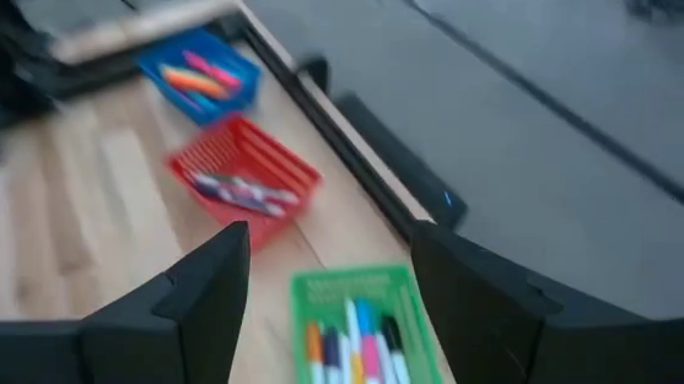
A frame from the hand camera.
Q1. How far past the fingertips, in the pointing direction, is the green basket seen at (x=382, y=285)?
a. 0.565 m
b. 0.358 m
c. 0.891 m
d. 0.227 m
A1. d

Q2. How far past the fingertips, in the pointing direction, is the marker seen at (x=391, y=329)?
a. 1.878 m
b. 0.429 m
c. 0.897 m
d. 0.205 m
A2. d

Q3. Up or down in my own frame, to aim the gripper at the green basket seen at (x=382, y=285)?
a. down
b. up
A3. a

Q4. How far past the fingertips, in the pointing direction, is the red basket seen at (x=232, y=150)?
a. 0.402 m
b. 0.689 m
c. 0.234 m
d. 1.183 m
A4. a

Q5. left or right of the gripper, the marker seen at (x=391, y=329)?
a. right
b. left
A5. a

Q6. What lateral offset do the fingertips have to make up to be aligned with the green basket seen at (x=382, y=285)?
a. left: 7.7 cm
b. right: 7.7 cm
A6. b

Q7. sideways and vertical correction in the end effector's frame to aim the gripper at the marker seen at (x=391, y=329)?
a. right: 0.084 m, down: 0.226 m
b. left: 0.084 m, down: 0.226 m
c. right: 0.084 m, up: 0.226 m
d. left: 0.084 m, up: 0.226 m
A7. a

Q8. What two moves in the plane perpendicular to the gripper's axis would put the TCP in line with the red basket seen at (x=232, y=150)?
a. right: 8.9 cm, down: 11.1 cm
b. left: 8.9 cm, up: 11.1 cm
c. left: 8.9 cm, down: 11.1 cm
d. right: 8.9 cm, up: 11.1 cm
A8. c

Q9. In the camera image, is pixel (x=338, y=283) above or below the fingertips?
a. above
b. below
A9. b

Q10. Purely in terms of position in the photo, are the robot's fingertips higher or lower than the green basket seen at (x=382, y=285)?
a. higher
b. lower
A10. a

